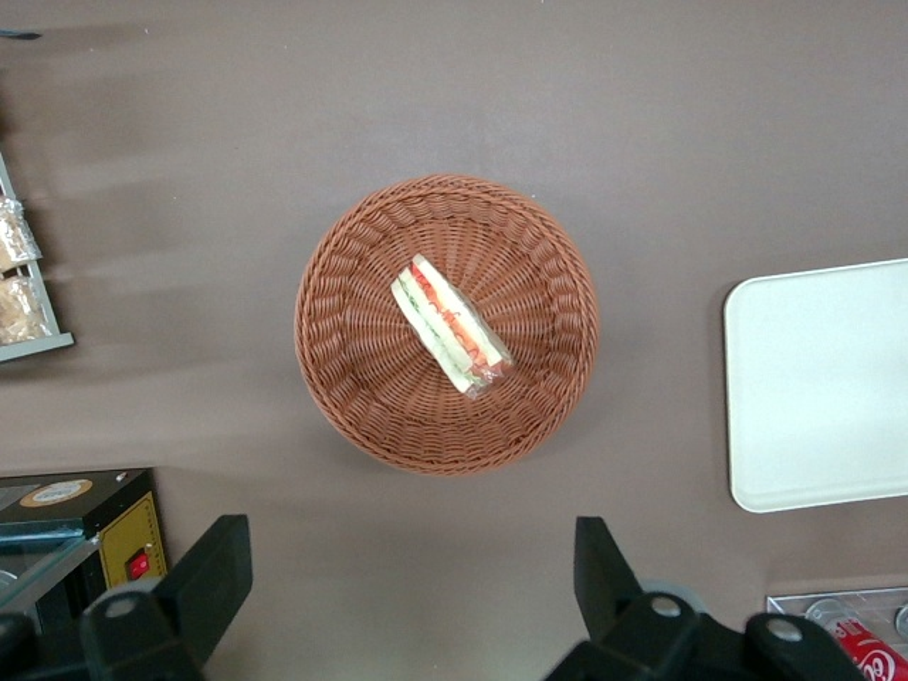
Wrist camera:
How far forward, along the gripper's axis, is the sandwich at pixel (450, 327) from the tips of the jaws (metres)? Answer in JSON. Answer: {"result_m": 0.32}
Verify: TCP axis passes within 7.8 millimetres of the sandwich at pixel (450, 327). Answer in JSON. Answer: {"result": false}
